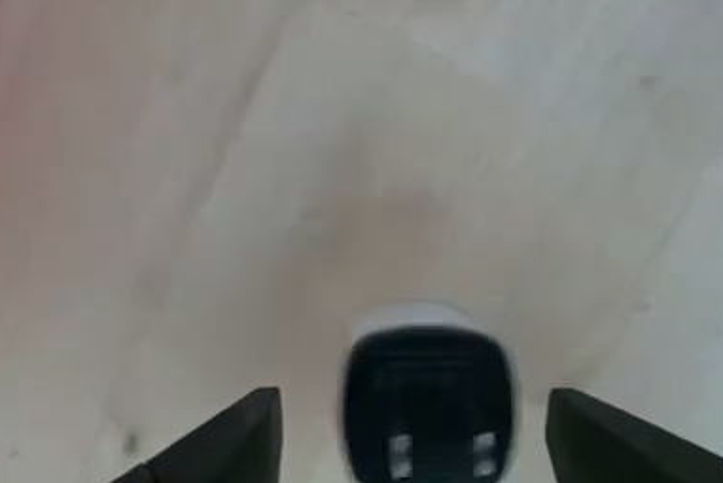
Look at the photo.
What lateral correction lines the TCP up with the small black-and-white charger plug located at (430, 415)?
Right: 0.3 cm.
